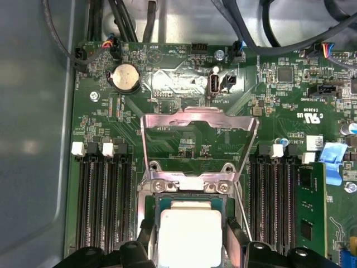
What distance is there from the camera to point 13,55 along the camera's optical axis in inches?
4.22

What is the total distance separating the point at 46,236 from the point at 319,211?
0.173 m

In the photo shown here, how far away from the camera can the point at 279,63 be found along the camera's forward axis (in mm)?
172

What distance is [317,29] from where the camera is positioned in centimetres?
18.9

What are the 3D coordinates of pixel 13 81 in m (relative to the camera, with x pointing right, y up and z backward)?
(-0.081, 0.027, -0.108)

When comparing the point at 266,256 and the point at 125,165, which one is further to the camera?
the point at 125,165

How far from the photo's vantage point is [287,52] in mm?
173

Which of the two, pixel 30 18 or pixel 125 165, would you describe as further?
pixel 125 165

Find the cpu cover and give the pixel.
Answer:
(198,118)

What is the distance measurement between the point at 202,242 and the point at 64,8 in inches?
7.30

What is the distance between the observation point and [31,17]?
12.0 cm

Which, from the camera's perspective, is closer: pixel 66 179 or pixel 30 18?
pixel 30 18

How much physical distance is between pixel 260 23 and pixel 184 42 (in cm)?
6.8

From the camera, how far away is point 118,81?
0.163m

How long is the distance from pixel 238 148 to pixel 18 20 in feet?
0.504

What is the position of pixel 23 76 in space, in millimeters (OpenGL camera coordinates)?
(-81, 31, -115)

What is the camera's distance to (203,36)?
7.35 inches

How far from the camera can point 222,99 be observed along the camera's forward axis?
0.169 meters
